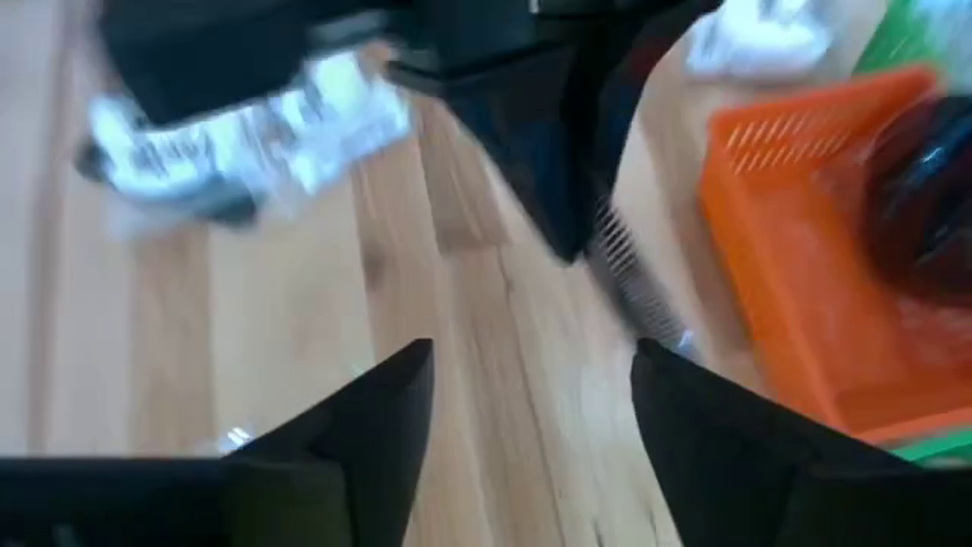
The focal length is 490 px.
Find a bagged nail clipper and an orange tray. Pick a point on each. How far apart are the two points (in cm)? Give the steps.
Bagged nail clipper: at (251, 158), depth ~ 28.7 cm
Orange tray: at (866, 351), depth ~ 24.7 cm
Difference across the image ~ 34.7 cm
Depth difference = 28.7 - 24.7 = 4.0 cm
Distance = sqrt(difference across the image**2 + depth difference**2) = sqrt(34.7**2 + 4.0**2) = 34.9 cm
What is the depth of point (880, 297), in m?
0.25
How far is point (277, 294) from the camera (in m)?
0.27
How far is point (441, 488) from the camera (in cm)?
24.0
